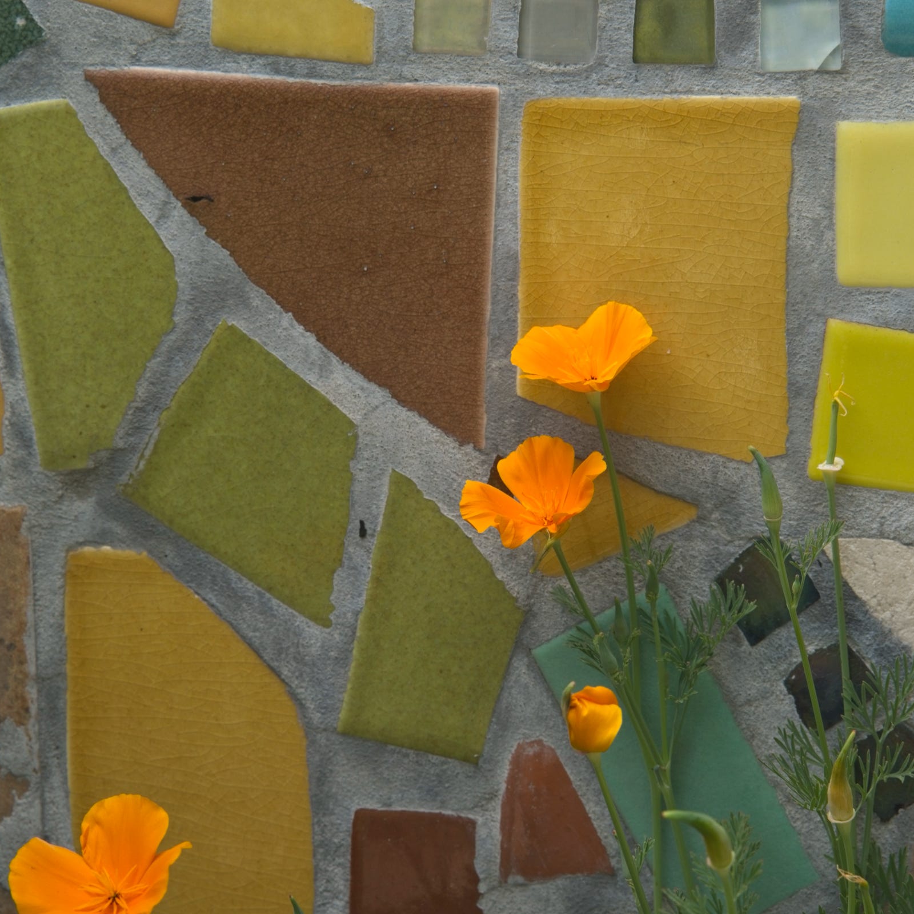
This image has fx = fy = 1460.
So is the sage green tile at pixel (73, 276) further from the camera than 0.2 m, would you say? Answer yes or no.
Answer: yes
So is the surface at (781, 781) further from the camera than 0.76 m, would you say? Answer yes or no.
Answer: no
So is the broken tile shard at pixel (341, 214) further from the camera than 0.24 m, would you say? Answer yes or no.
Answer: yes
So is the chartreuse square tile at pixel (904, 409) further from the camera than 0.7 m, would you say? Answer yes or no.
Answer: no
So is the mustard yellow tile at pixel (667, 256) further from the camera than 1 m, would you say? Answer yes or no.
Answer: no
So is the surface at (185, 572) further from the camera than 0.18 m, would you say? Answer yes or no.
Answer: yes
